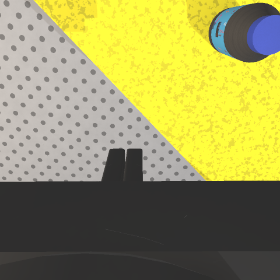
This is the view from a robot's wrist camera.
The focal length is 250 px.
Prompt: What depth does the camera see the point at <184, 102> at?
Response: Approximately 34.3 centimeters.

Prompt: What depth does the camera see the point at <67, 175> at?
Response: Approximately 123.0 centimeters.

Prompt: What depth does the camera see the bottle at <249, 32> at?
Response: Approximately 21.0 centimeters.

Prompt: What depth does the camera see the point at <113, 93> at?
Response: Approximately 104.9 centimeters.

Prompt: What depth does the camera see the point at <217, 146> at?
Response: Approximately 37.0 centimeters.

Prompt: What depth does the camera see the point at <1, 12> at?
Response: Approximately 93.1 centimeters.

